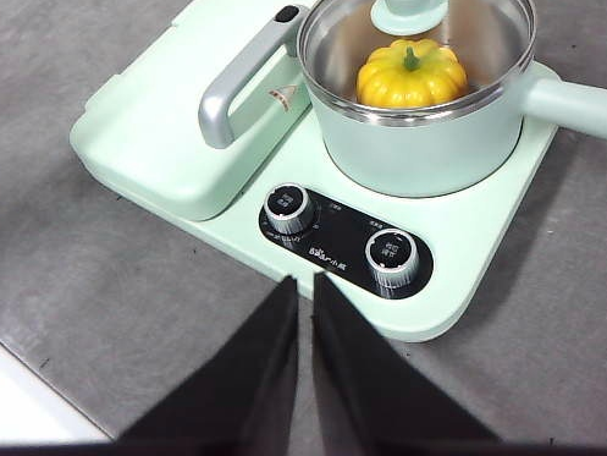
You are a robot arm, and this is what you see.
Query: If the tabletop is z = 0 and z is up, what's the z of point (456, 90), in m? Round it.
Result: 0.09 metres
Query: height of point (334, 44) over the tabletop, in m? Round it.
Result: 0.12 metres
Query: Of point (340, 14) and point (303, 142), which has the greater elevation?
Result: point (340, 14)
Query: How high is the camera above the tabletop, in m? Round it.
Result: 0.39 metres
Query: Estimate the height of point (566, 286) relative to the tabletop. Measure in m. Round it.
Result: 0.00 metres
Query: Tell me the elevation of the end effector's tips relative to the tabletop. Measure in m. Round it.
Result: 0.28 metres
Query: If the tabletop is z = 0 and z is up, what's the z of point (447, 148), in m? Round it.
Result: 0.11 metres
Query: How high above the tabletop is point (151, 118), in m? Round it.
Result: 0.09 metres
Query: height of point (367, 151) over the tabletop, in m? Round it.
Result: 0.10 metres
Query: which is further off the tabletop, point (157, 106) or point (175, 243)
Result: point (157, 106)
